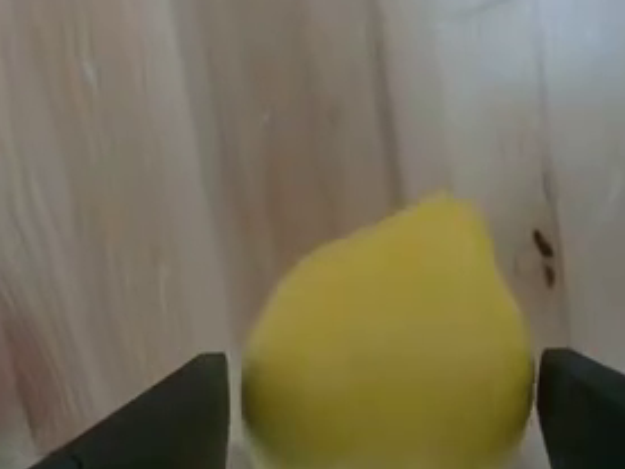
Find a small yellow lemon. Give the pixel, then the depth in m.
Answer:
(386, 377), 0.094 m

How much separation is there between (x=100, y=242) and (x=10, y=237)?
0.02 m

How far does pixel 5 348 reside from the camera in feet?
0.46

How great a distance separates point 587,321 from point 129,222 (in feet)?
0.27

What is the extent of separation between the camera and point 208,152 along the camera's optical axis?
0.13 metres

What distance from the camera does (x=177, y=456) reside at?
3.07 inches

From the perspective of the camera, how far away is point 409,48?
0.12 m

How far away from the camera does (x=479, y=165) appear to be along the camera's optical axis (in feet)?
0.41

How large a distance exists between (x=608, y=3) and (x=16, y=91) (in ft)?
0.33

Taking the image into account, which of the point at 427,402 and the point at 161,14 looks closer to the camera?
the point at 427,402

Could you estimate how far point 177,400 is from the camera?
3.41 inches

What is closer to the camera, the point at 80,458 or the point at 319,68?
the point at 80,458

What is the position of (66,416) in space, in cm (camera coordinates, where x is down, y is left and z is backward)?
(3.5, 4.7, -14.1)

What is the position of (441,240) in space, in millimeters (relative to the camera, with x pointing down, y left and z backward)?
(1, -18, -105)

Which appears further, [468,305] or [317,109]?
[317,109]

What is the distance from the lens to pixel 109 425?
3.12 inches

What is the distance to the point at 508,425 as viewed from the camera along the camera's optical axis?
0.10m
